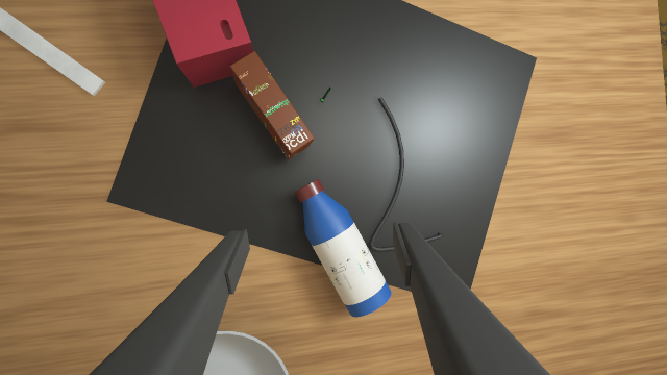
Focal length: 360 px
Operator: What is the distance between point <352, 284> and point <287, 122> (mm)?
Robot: 178 millimetres
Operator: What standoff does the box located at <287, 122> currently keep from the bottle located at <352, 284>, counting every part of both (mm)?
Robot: 35 millimetres
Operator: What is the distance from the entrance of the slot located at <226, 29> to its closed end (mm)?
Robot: 8 millimetres
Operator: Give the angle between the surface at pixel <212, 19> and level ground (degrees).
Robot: 0°
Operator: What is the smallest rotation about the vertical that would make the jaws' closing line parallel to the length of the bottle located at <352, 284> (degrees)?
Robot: 64°
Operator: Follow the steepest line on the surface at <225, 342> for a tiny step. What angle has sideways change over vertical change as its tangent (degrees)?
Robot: 53°
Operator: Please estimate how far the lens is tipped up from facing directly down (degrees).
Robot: 9°
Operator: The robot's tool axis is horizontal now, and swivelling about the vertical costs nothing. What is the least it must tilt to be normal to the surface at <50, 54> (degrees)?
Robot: 90°
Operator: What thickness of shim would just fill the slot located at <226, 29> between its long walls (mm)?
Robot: 8 millimetres
